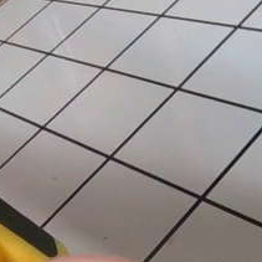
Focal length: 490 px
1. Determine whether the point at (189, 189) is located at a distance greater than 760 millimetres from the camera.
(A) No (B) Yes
(A) No
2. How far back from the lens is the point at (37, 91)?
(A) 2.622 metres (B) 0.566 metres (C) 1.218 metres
(B) 0.566 metres
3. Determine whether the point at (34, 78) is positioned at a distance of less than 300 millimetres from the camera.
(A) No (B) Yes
(A) No
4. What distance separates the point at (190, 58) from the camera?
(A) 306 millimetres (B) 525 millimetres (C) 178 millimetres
(B) 525 millimetres
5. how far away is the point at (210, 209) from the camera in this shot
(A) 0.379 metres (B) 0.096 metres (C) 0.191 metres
(A) 0.379 metres
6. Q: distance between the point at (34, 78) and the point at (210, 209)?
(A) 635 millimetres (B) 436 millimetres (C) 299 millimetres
(C) 299 millimetres
